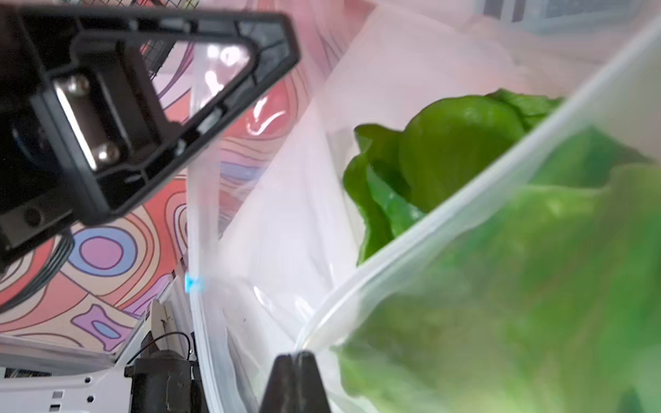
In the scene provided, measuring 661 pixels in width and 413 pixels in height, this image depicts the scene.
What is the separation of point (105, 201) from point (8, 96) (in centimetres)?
3.9

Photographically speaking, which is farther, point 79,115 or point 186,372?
point 186,372

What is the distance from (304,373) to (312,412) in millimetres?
12

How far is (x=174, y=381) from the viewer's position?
402mm

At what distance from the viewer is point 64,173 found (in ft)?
0.352

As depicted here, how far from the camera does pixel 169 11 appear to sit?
0.323 feet

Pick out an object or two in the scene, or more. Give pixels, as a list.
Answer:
- zipper [192, 207]

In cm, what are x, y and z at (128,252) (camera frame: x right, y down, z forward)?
(-37.2, 7.7, 64.6)

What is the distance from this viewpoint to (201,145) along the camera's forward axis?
0.115 meters

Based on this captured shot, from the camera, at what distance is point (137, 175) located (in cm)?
11.4

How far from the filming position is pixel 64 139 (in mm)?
102

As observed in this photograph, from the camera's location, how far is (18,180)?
10.7cm

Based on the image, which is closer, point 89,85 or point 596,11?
point 89,85

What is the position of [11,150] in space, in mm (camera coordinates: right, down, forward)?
(-103, -17, 106)

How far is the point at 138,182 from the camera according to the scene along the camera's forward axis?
0.115 meters

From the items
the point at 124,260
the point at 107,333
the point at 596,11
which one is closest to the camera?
the point at 596,11

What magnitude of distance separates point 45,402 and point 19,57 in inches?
14.65
